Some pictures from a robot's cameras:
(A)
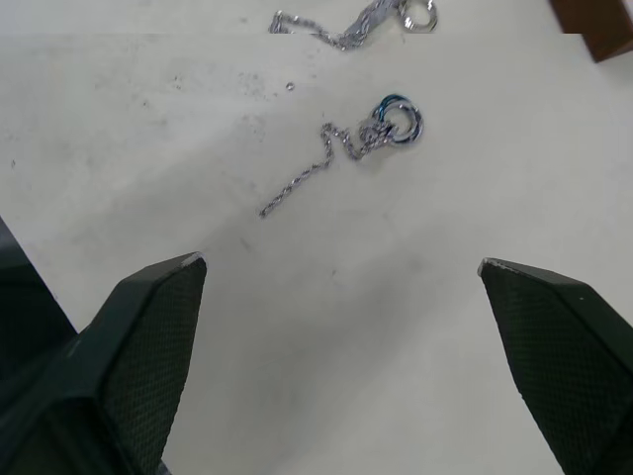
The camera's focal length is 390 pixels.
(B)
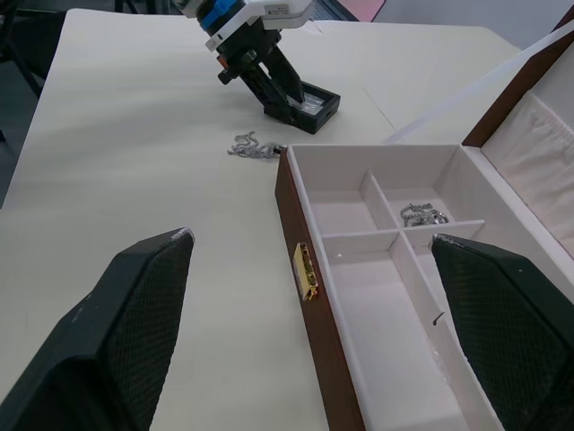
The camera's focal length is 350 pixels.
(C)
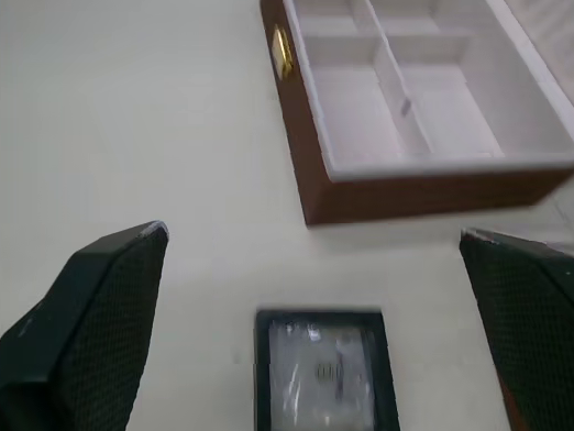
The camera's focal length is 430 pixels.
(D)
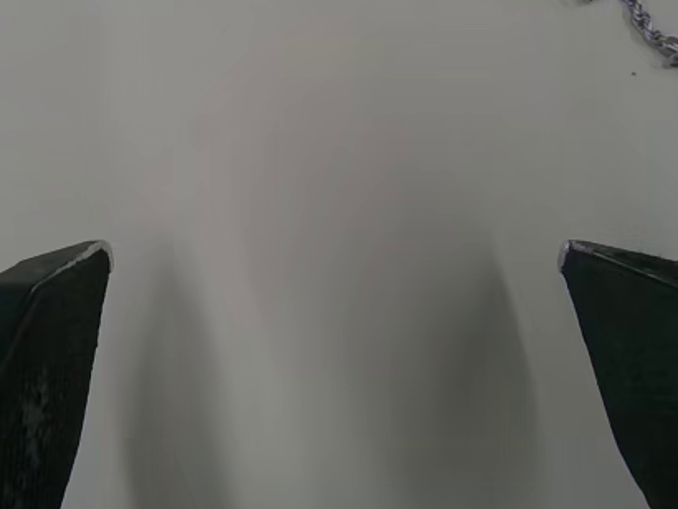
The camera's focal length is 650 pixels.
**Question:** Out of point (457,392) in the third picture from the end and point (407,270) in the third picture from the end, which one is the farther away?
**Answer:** point (407,270) in the third picture from the end

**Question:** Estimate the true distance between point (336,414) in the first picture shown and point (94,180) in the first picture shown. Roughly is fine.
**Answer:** about 130 mm

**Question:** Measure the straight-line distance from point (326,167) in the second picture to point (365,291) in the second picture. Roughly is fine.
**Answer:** about 109 mm

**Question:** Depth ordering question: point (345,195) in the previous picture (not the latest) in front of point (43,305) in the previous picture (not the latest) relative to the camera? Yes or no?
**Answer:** no

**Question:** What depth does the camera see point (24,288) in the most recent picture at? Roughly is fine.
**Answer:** about 70 mm

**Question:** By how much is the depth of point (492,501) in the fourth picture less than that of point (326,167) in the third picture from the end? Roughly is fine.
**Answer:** 189 mm

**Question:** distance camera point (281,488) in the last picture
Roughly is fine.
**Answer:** about 116 mm

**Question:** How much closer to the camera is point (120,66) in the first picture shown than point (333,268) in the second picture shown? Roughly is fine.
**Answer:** 112 mm

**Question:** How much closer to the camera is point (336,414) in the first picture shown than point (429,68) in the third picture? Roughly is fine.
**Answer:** 194 mm

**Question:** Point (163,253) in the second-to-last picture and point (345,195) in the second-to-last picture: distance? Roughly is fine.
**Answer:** about 158 mm

